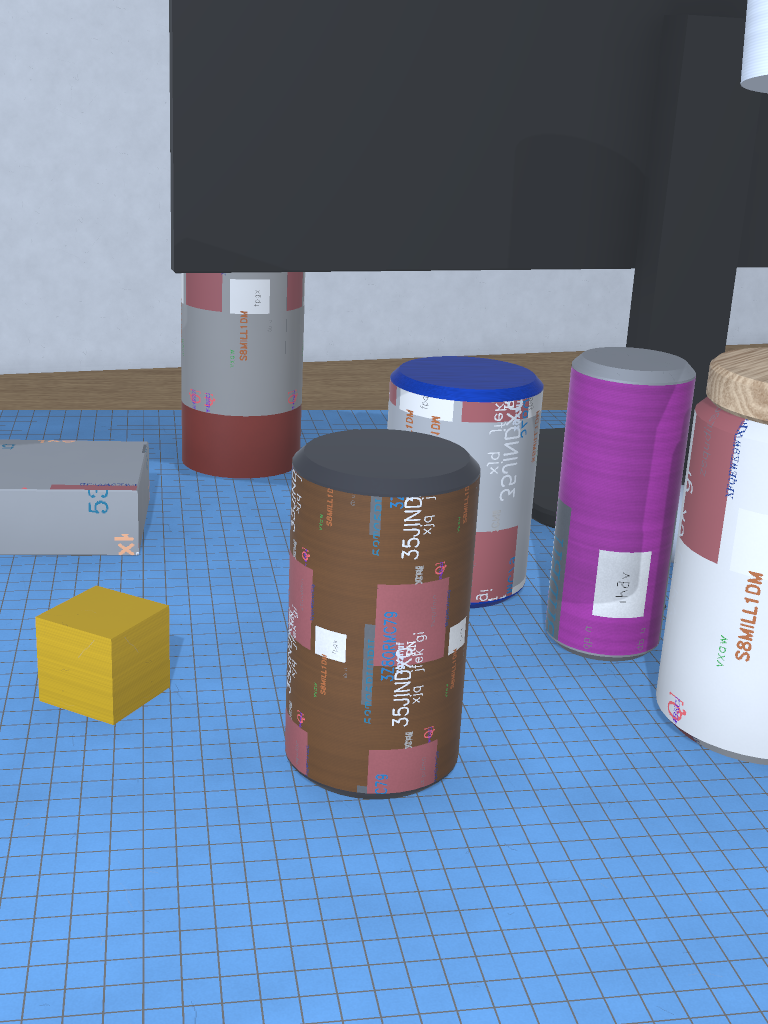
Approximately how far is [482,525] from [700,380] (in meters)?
0.251

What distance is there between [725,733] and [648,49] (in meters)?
0.423

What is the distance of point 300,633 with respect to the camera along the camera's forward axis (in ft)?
1.473

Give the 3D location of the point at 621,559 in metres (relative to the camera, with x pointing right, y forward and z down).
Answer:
(0.103, 0.553, 0.021)

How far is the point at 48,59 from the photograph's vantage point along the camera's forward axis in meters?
3.493

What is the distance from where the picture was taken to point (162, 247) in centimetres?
377.7

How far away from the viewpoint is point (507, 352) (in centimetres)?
431.1

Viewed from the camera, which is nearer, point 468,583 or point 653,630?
point 468,583

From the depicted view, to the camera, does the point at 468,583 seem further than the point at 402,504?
Yes

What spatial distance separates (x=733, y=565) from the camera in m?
0.472

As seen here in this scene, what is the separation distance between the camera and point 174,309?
385.2cm

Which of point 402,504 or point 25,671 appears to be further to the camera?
point 25,671

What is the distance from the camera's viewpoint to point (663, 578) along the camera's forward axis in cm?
56.8

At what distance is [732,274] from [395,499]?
1.413 feet

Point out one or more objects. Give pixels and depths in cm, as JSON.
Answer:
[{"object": "block", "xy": [103, 653], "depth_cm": 49.1}]

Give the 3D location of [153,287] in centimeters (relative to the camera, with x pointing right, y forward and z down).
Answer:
(-68.8, 380.7, -67.0)

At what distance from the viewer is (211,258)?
2.247 feet

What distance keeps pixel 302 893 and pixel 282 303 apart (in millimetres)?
435
